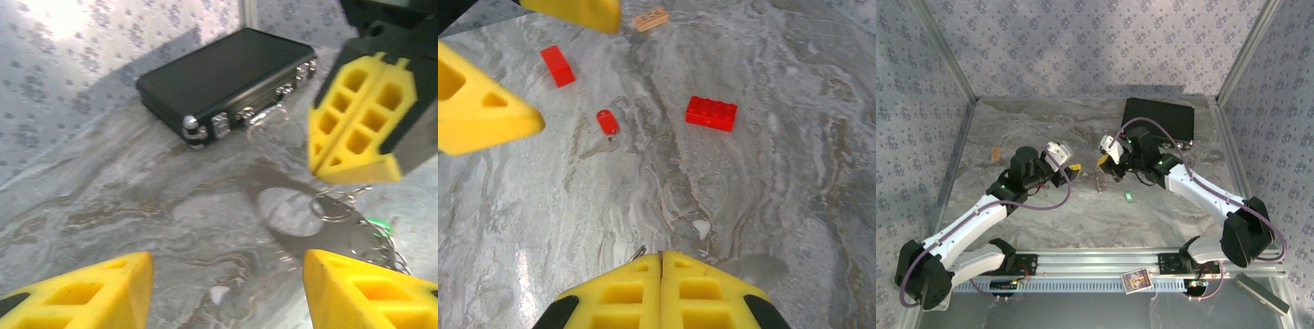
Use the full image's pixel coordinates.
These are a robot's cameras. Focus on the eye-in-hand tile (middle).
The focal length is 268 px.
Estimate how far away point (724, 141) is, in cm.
34.9
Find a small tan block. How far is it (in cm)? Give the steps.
Pixel: (650, 19)
Endpoints: (634, 26), (667, 12)
Span in pixels = sqrt((667 - 634)^2 + (26 - 12)^2) = 36 px
Real span ≈ 6.5 cm
Distance from the camera = focal length * real span / span in pixels = 268 * 6.5 / 36 = 48.4 cm
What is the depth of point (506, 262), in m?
0.28
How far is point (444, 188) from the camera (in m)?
0.33
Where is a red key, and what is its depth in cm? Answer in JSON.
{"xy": [606, 123], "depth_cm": 36.8}
